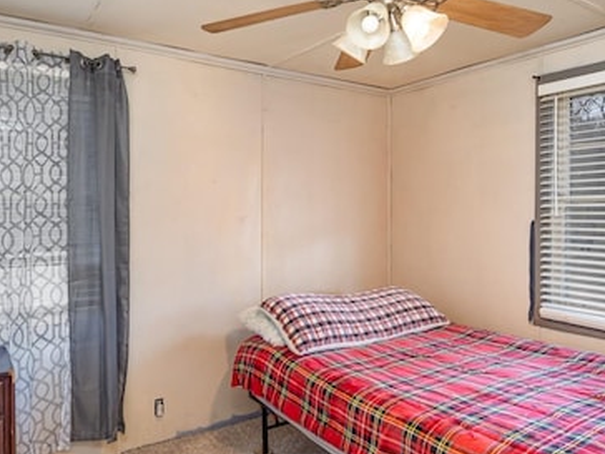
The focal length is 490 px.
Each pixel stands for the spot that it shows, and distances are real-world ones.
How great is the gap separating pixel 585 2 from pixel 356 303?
1.98 metres

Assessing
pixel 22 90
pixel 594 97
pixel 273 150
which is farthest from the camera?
pixel 273 150

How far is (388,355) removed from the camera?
2686 millimetres

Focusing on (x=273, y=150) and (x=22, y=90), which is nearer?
(x=22, y=90)

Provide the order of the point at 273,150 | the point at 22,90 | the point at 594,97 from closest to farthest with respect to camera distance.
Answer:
1. the point at 22,90
2. the point at 594,97
3. the point at 273,150

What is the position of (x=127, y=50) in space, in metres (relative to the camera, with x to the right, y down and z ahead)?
(-1.04, -1.04, 2.79)

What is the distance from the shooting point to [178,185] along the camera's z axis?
9.80 feet

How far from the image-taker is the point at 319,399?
2312mm

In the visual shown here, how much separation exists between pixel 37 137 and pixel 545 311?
309 centimetres

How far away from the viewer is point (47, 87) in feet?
8.14

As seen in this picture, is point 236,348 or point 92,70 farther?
point 236,348

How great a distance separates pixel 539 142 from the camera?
311cm

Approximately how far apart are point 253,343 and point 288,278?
0.71 m

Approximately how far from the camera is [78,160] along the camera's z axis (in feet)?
8.40

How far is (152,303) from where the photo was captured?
2892 millimetres

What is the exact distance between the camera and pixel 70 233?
255 centimetres

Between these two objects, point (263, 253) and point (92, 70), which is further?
point (263, 253)

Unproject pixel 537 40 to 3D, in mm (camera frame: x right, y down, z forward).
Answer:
(1357, -1087, 2981)

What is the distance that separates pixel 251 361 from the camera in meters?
2.82

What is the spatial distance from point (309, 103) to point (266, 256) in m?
1.17

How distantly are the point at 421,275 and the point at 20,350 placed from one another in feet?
9.05

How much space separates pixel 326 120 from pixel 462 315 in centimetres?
171

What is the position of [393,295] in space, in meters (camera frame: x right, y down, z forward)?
(0.59, 0.46, 3.34)
